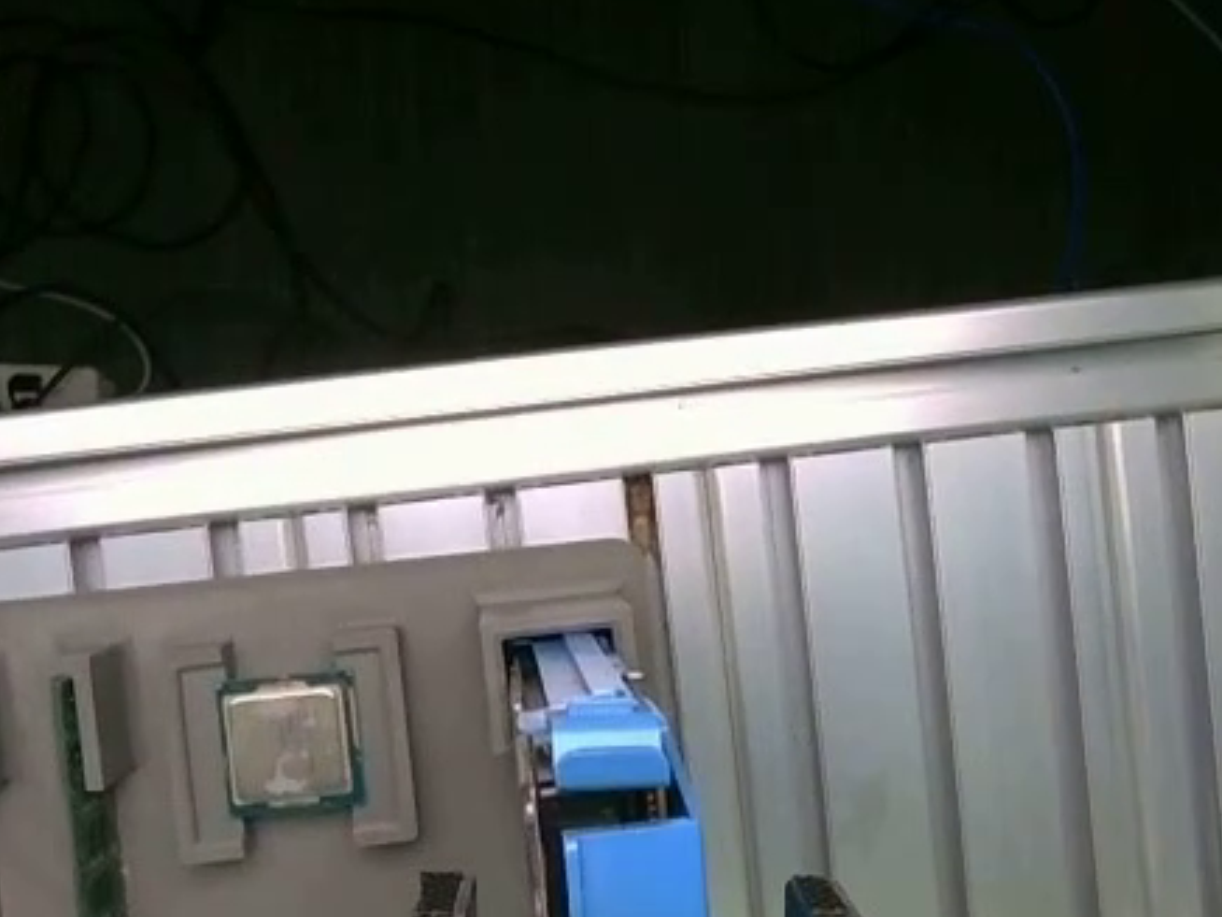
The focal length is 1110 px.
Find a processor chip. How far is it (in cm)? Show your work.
Position in the image: (284, 744)
Opposite edges: (224, 751), (358, 737)
Size in pixels = sqrt((358 - 224)**2 + (751 - 737)**2) = 135 px
Actual size ~ 3.6 cm
Depth = focal length * actual size / size in pixels = 1110 * 3.6 / 135 = 29.6 cm
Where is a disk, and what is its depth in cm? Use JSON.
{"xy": [612, 853], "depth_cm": 16.2}
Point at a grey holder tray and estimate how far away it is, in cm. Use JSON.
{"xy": [32, 649], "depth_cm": 30.6}
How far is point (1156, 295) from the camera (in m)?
0.324
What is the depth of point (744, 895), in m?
0.325
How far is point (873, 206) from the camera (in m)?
1.153
